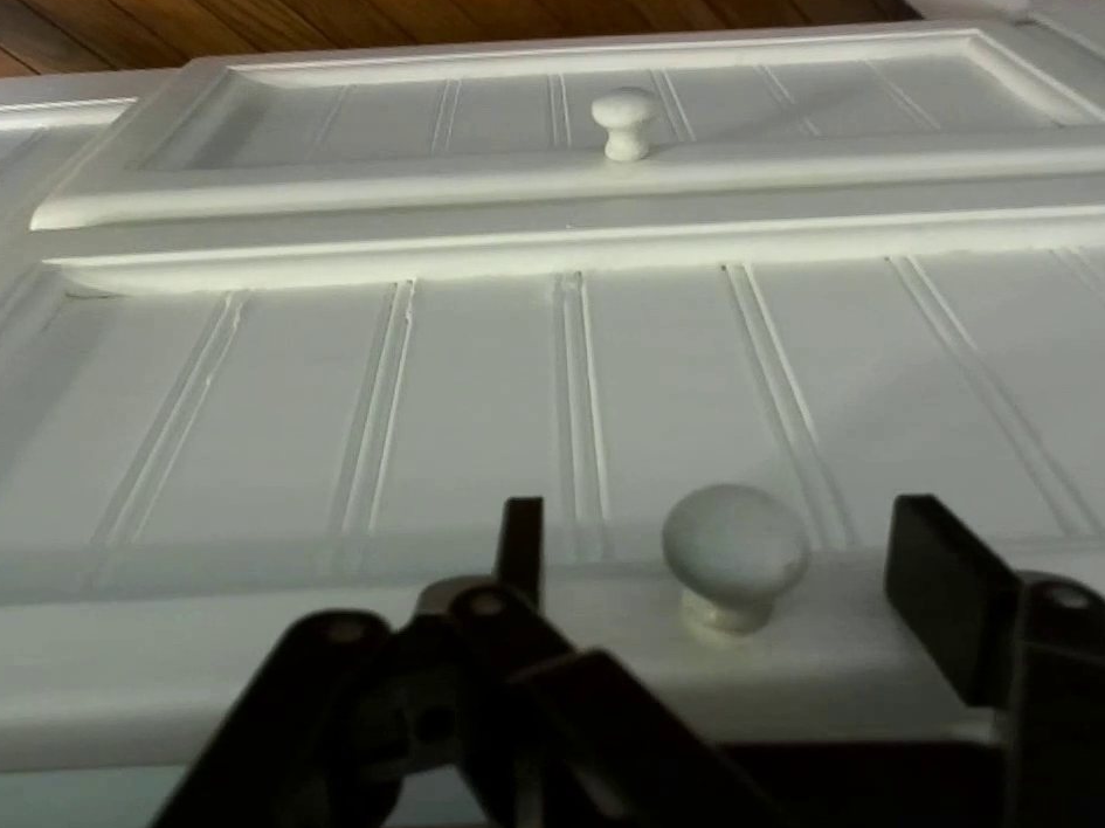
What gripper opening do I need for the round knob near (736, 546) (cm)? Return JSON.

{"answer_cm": 2.6}

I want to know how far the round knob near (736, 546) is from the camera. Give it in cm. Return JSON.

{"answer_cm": 16.2}

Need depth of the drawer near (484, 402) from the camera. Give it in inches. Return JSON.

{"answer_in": 9.7}

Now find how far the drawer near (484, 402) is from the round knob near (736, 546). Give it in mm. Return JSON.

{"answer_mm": 104}

